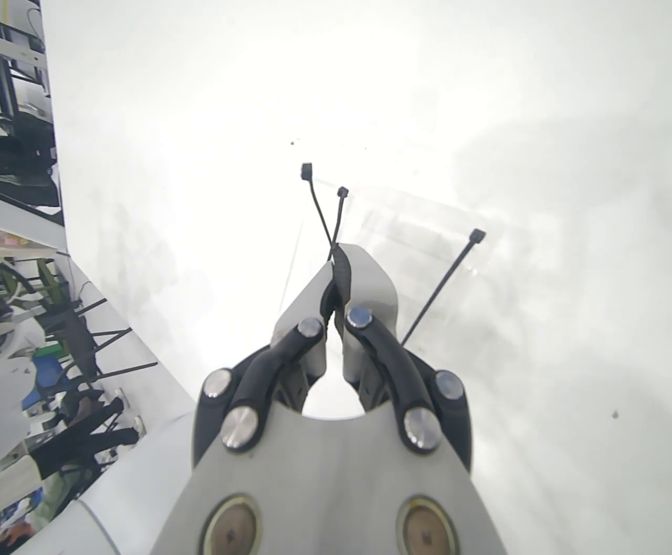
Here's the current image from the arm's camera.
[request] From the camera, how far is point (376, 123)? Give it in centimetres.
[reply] About 14.4 cm
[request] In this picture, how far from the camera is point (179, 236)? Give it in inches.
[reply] About 11.0 in
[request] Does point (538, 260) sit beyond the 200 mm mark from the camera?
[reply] No
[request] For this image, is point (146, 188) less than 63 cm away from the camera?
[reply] Yes
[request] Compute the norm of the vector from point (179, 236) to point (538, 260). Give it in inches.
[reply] About 13.2 in
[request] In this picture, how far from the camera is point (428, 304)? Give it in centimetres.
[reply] About 15.0 cm
